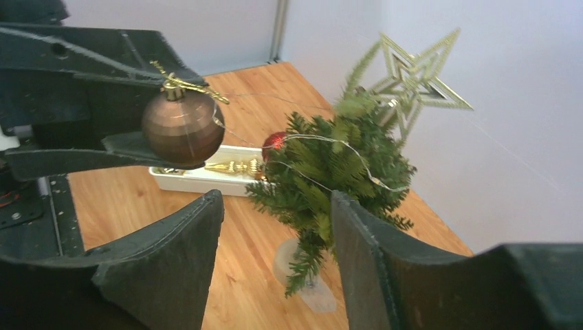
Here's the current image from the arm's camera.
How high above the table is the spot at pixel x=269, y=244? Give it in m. 0.000
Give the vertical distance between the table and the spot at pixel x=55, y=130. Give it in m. 0.388
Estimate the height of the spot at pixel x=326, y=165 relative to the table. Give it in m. 0.339
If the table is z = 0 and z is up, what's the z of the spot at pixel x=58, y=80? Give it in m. 0.421
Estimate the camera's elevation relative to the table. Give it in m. 0.553
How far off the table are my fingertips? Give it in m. 0.429
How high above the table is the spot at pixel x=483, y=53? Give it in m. 0.346
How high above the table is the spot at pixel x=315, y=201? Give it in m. 0.308
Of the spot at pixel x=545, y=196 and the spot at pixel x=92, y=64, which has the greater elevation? spot at pixel x=92, y=64
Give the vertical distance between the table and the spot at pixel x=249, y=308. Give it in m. 0.000
